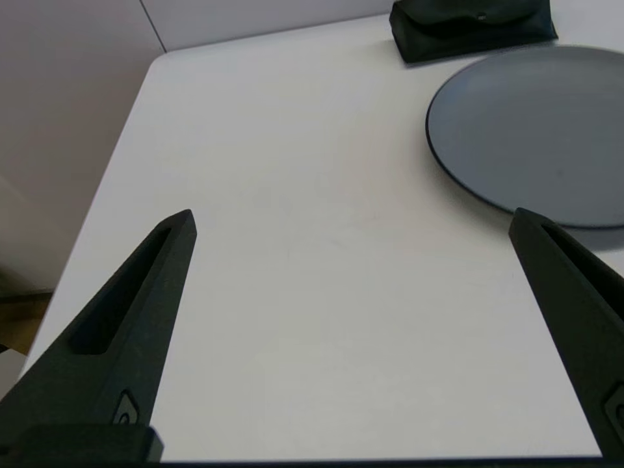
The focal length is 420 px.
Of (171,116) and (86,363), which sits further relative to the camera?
(171,116)

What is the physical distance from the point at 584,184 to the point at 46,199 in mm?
902

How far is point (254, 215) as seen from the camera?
0.376m

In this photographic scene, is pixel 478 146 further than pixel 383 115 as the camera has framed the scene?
No

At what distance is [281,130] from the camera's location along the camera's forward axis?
0.439 m

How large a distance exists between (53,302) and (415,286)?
30.4 centimetres

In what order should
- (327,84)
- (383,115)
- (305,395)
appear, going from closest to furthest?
(305,395) → (383,115) → (327,84)

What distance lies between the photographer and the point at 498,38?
1.452ft

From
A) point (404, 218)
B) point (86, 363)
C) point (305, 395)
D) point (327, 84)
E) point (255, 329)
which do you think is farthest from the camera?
point (327, 84)

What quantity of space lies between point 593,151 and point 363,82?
23.7 cm

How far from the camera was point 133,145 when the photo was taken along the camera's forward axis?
18.74 inches

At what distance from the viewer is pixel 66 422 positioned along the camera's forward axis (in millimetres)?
62

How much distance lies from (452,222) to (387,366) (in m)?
0.128

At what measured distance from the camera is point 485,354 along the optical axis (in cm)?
26.4

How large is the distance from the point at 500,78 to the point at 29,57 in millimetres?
615

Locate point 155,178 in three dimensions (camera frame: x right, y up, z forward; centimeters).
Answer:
(-16.0, 5.7, 43.5)

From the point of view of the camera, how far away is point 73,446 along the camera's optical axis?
0.058 meters

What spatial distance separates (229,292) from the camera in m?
0.333

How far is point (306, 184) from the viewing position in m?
0.386

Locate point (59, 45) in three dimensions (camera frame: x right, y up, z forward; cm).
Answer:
(-34.4, 25.8, 58.3)

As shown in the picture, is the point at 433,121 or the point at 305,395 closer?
the point at 305,395

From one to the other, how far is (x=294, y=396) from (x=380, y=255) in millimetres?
122

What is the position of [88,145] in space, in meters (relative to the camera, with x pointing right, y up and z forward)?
(-0.380, 0.150, 0.726)
